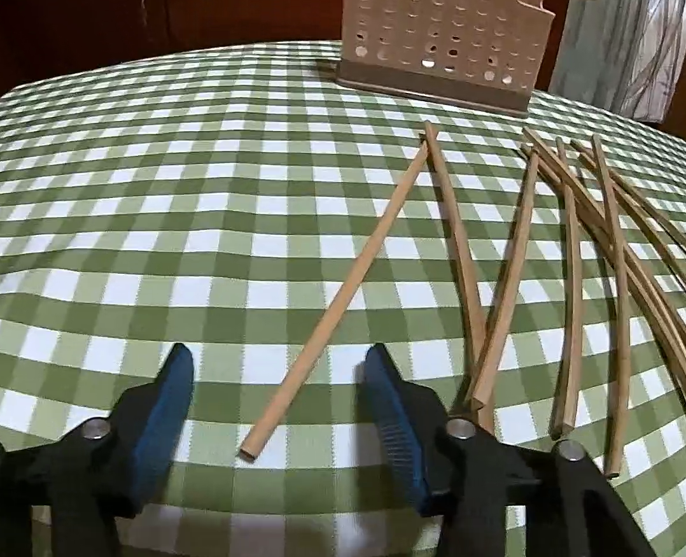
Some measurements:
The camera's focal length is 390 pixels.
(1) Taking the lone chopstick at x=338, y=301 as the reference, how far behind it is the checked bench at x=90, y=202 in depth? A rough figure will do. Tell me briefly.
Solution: I'd say 1 in.
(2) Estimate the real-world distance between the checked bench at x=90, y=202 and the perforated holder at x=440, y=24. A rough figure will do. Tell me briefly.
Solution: Roughly 11 in.
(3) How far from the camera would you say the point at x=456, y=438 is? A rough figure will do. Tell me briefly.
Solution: Roughly 3 in from the viewpoint.
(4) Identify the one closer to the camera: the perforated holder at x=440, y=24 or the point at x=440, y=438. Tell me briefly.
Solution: It's the point at x=440, y=438.
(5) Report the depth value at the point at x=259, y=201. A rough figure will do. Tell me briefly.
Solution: Around 7 in.
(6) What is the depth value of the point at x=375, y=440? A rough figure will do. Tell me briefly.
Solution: Maybe 5 in.
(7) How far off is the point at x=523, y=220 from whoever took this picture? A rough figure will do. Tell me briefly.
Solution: Close to 7 in.
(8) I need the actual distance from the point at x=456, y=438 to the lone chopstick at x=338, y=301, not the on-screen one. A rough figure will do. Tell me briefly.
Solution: Roughly 3 in.
